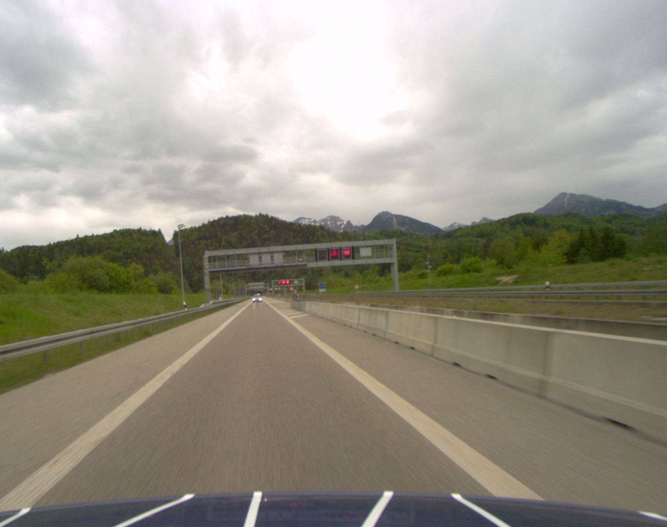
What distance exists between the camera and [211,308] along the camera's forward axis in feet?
127

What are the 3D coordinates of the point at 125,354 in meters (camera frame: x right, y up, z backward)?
(-6.28, -2.70, -10.43)

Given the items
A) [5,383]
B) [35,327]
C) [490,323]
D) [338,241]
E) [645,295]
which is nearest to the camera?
[5,383]

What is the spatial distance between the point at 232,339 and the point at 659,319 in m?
11.3

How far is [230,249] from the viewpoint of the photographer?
2363 inches

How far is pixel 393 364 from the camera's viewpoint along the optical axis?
28.9 feet

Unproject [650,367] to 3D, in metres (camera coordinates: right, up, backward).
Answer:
(2.97, -1.03, -4.35)

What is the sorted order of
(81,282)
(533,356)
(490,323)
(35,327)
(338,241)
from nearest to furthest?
(533,356) → (490,323) → (35,327) → (81,282) → (338,241)

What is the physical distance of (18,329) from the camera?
43.6 ft

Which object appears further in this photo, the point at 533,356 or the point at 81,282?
the point at 81,282

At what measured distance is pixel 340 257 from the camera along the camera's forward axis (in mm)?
62998

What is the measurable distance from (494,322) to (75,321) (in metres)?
19.7

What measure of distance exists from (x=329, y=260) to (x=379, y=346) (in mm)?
51378

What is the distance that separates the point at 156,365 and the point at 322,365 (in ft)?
13.4

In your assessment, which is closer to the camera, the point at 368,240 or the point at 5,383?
the point at 5,383

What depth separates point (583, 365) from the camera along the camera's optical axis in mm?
5108

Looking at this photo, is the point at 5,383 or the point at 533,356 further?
the point at 5,383

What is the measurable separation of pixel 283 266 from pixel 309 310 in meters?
31.9

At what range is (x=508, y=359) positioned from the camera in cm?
648

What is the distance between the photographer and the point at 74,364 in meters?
8.59

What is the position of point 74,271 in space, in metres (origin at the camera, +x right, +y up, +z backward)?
(-27.07, -0.64, -35.91)

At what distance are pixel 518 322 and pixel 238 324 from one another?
49.4 feet

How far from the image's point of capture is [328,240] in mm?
62837
